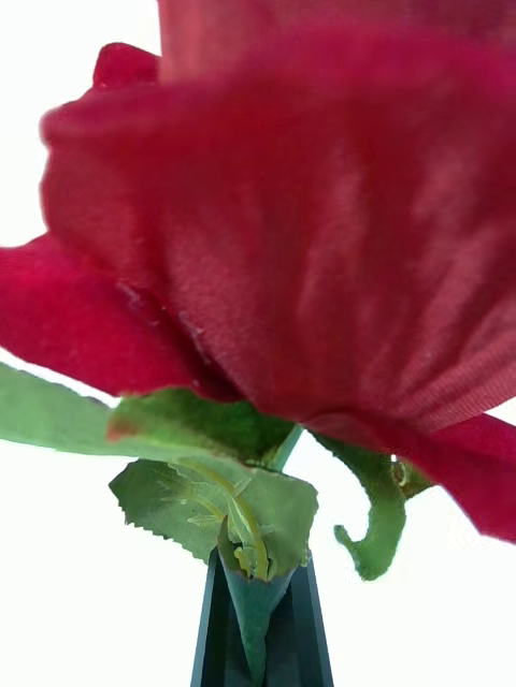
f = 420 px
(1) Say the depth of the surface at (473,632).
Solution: Approximately 33.4 cm.
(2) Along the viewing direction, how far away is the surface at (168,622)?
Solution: Depth: 27.4 cm.
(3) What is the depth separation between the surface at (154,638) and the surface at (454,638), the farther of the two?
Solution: Close to 5.7 cm.
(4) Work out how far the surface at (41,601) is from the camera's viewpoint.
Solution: Roughly 25.6 cm from the viewpoint.
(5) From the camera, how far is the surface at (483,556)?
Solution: 33.8 cm from the camera.
